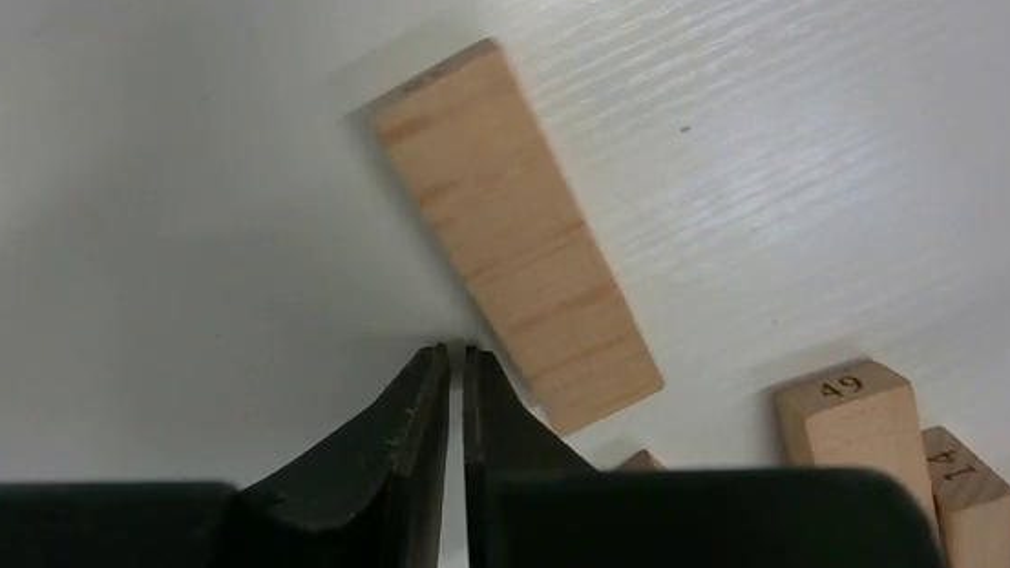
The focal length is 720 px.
Identify the one closer to the camera: the light tan rectangular wooden block at column 461, row 134 or the matching wooden block at column 853, row 413. the light tan rectangular wooden block
Am I right that the light tan rectangular wooden block at column 461, row 134 is wider than 0.44 inches? yes
